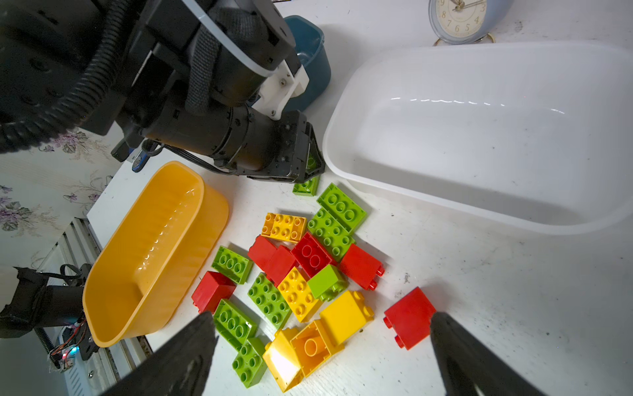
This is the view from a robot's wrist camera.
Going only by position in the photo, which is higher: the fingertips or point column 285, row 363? the fingertips
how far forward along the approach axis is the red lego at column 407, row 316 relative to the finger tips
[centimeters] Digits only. 6.5
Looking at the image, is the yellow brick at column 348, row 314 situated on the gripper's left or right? right
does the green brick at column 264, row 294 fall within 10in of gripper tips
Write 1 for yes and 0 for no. 1
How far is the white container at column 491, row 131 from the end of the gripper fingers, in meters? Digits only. 0.272
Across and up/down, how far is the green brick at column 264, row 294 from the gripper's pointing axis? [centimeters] 6.7 left, then 14.3 down
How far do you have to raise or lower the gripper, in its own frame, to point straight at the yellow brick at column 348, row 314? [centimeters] 10.1 down
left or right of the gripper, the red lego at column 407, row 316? right
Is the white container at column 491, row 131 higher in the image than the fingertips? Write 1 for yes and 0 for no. 1
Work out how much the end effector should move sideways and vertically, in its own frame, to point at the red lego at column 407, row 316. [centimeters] 7.7 right, then 8.6 down
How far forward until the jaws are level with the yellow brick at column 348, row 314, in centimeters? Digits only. 8.0
